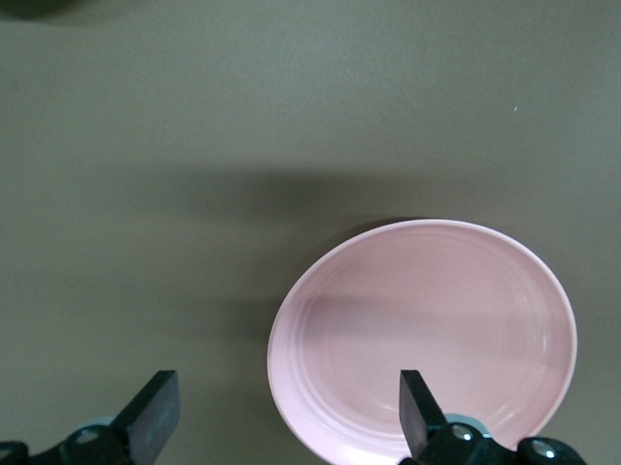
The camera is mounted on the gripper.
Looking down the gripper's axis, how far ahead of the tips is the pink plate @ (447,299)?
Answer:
About 0.091m
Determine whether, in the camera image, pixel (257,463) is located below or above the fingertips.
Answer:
Below
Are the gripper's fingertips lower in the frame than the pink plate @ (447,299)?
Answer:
Yes
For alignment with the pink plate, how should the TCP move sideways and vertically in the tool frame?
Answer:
Right: 0.101m and up: 0.012m
